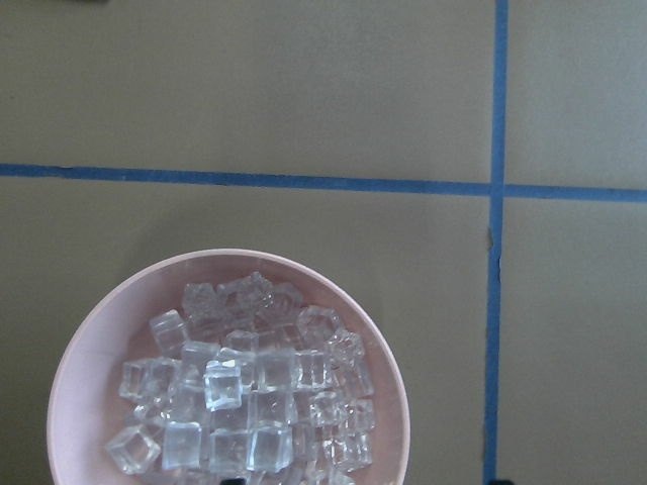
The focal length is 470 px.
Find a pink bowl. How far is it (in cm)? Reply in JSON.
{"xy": [86, 411], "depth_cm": 28.8}
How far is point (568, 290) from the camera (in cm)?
35.9
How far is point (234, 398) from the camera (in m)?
0.296
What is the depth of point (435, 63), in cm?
36.9
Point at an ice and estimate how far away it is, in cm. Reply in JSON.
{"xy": [133, 450], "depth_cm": 29.8}
